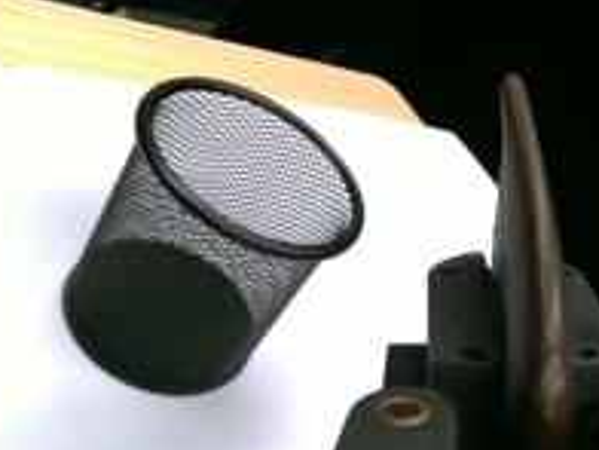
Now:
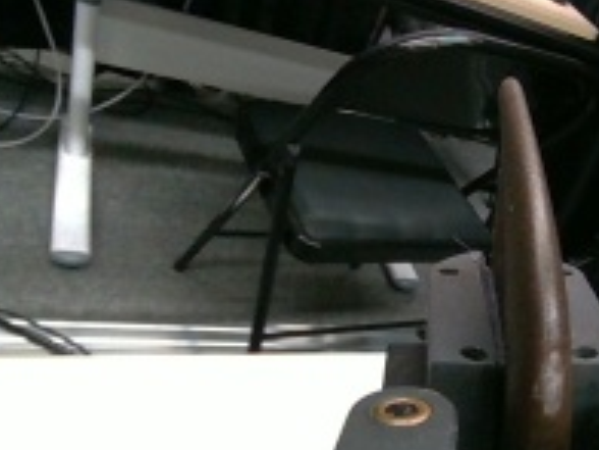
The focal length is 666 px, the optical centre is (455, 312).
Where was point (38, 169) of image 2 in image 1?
out of view
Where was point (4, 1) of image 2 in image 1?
out of view
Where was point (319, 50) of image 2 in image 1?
out of view
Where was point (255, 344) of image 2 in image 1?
out of view
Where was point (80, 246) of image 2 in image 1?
out of view
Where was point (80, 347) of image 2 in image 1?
out of view
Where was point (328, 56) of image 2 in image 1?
out of view
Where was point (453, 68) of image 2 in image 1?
out of view
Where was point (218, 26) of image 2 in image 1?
out of view
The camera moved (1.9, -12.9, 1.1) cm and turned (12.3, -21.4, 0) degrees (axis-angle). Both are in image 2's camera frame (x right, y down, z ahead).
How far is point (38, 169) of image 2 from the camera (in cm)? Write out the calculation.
In image 1: out of view, so can't triangulate
Depth by eye ≈ 145.3 cm
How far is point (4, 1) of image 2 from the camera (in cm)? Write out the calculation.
In image 1: out of view, so can't triangulate
Depth by eye ≈ 143.3 cm
